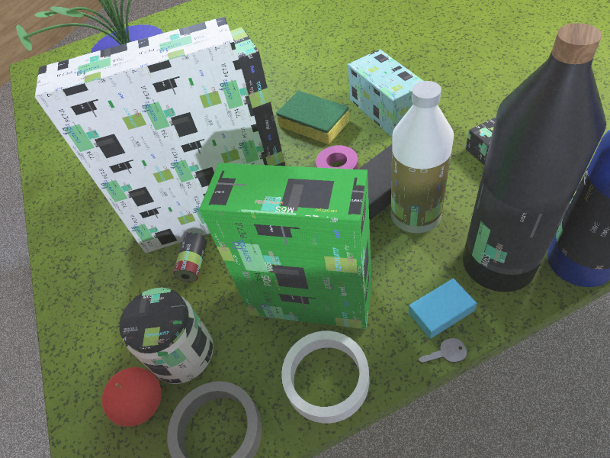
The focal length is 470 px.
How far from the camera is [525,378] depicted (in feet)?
3.99

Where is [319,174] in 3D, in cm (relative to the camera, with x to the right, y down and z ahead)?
(1.3, -5.1, 43.6)

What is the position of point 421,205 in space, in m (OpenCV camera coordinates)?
(0.147, -0.030, 0.593)

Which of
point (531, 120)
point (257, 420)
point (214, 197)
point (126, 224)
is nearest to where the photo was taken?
point (531, 120)

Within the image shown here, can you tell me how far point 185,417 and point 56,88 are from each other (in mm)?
371

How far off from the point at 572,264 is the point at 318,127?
1.347 feet

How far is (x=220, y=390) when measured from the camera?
51.7 cm

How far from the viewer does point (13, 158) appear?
2.07 metres

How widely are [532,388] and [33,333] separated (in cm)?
148.8

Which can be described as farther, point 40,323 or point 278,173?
point 40,323

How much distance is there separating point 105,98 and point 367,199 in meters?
0.29

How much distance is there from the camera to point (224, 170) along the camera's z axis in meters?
0.46

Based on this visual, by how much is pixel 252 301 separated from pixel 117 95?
0.27m

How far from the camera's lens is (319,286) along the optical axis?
501 millimetres

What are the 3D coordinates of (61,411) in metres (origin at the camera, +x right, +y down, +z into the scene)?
(-0.287, 0.215, 0.551)

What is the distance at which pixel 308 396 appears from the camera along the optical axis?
0.52 meters

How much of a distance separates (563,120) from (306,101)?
1.588ft

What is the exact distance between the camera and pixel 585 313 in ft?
4.27

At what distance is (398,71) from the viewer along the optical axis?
743 millimetres

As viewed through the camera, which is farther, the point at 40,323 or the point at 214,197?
the point at 40,323

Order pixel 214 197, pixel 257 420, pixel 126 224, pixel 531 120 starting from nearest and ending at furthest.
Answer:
pixel 531 120, pixel 214 197, pixel 257 420, pixel 126 224

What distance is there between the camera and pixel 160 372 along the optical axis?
521 mm
